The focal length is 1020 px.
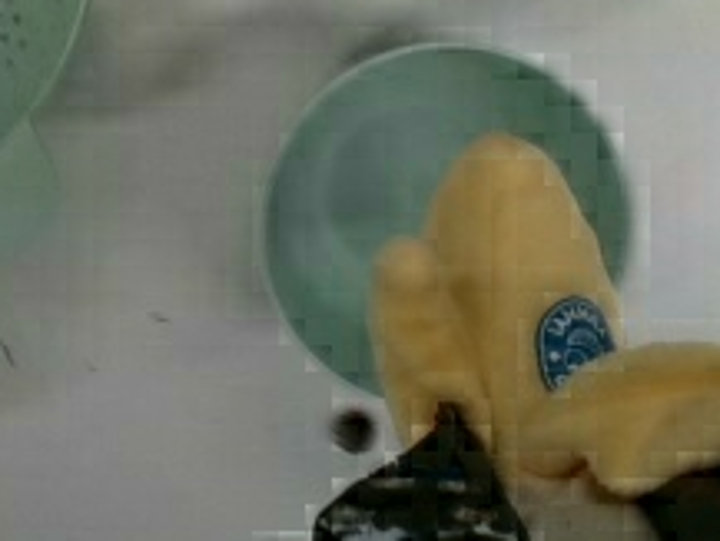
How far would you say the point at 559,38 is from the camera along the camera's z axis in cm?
41.8

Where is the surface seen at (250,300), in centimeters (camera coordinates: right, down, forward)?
(-4.4, 1.2, 40.7)

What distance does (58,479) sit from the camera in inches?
15.73

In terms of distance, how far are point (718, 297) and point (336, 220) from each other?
5.88 inches

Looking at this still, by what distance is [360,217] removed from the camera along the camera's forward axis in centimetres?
39.4

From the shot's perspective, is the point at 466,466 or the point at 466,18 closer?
the point at 466,466

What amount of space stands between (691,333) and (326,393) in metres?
0.14

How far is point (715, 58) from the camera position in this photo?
0.41 m

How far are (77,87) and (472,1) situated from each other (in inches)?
6.61

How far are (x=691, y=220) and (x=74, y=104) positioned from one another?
25.5 cm

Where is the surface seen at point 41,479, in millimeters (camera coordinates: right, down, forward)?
(-125, 82, 400)

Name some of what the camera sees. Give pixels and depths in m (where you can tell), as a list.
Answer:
- banana (522,307)
- teal mug (373,177): 0.395 m

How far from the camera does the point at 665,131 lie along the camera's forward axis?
40.8 cm

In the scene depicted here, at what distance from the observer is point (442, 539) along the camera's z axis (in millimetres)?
116

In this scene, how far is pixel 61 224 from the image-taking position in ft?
1.38

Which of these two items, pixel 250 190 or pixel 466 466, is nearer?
pixel 466 466

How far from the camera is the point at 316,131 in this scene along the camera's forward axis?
0.39 meters
